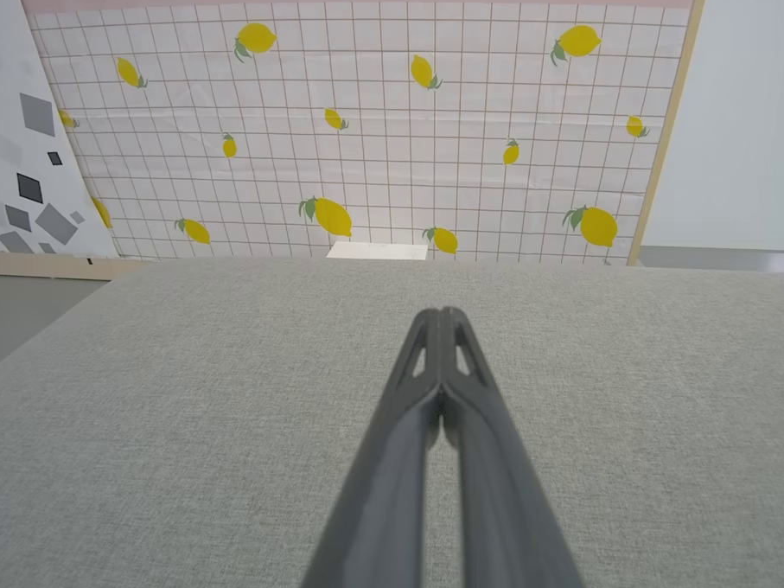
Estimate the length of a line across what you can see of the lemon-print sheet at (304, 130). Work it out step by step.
True size ≈ 124.7 cm
Edges: (64, 128), (662, 135)
Size in the image = √((662 − 64)² + (135 − 128)²) = 598 px
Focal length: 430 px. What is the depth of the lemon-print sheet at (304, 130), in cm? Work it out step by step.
Depth = focal length × true size / size in the image = 430 × 124.7 / 598 = 89.7 cm
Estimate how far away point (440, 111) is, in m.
0.82
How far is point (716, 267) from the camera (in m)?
1.14
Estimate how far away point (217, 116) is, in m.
0.86
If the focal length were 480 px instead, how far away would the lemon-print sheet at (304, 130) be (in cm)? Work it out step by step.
Depth = focal length × true size / size in the image = 480 × 124.7 / 598 = 100.1 cm
